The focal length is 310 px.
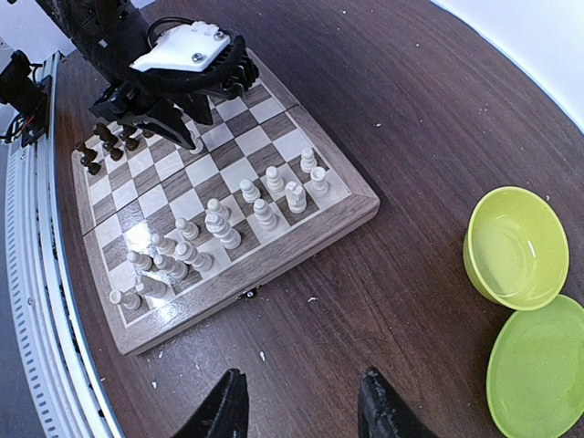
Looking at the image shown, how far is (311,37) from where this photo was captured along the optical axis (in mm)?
409

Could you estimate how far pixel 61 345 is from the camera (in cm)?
27.2

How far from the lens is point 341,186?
0.934 feet

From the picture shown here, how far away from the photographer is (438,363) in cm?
23.8

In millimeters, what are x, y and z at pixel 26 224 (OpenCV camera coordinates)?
(-404, 11, 339)

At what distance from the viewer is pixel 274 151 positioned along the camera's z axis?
30.6 cm

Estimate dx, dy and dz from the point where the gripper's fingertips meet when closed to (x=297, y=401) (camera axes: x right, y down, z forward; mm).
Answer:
(-1, 108, 147)

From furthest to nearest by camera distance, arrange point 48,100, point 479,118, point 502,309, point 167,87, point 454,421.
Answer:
point 48,100
point 479,118
point 502,309
point 454,421
point 167,87

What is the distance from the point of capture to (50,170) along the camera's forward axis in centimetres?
37.4

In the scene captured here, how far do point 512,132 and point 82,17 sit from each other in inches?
18.09

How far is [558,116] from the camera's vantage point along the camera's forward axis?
323 millimetres

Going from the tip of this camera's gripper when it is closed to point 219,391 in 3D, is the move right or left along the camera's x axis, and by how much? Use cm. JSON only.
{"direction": "left", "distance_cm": 2.3}

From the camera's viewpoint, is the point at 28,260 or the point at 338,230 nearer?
the point at 338,230

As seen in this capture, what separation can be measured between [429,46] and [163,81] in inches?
15.22

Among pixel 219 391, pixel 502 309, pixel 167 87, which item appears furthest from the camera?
pixel 502 309

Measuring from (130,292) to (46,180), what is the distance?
28.1 cm

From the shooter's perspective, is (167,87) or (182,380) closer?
(167,87)

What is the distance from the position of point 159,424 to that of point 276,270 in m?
0.200

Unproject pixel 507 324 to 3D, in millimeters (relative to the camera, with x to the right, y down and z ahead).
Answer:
(191, 97, 224)

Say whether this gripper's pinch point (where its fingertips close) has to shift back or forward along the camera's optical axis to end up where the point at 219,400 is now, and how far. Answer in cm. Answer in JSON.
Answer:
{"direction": "back", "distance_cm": 2.1}

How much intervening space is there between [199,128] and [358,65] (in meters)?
0.224

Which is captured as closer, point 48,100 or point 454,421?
point 454,421

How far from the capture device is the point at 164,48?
0.182 metres

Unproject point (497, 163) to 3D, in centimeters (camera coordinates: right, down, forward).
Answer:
(23.4, -6.2, 30.5)

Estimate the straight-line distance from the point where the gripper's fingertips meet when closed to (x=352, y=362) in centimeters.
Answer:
17.9

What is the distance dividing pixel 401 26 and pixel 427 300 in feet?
1.348

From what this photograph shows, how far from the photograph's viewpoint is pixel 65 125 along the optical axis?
1.342 feet
